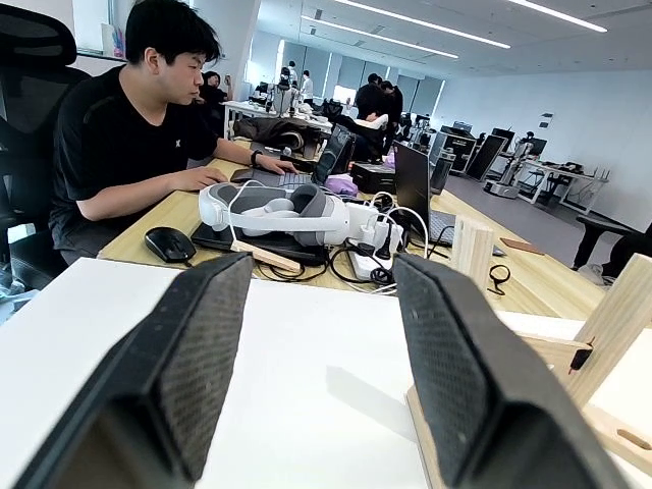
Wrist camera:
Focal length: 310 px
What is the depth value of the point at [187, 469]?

6.3 centimetres

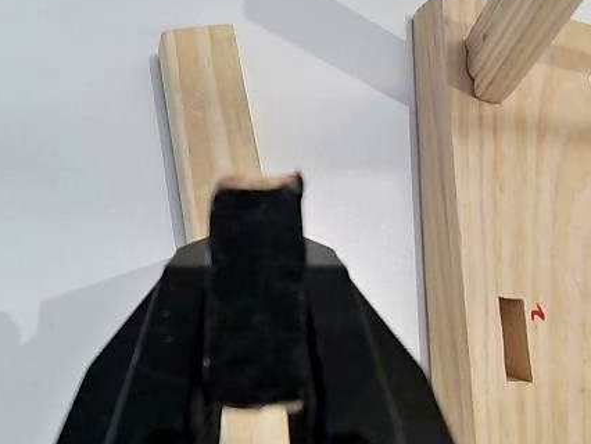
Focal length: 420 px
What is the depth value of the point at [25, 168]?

17.6 centimetres

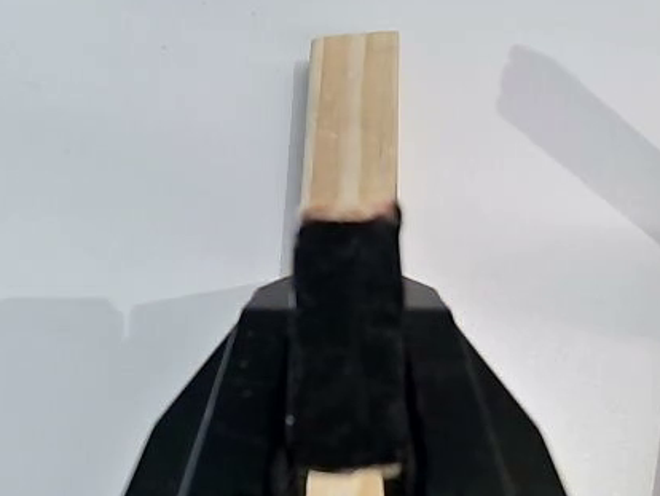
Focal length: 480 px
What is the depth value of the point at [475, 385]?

6.7 centimetres

